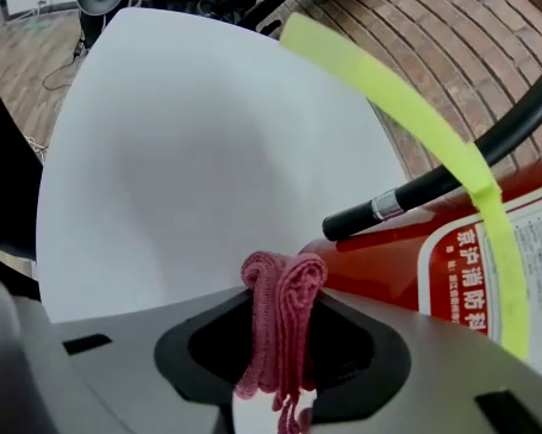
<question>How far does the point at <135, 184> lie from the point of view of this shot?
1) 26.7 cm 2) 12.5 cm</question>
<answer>2</answer>
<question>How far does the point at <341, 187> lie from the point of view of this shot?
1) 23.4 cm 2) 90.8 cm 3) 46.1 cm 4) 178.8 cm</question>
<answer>1</answer>
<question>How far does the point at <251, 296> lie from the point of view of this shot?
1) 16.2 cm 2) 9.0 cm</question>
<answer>2</answer>
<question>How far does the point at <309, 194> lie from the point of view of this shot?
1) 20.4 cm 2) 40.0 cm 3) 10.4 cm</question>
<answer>1</answer>
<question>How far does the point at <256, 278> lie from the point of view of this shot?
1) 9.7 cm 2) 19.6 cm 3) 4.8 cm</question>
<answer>1</answer>
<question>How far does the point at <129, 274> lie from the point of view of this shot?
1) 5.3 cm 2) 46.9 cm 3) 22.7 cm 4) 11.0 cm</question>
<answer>4</answer>
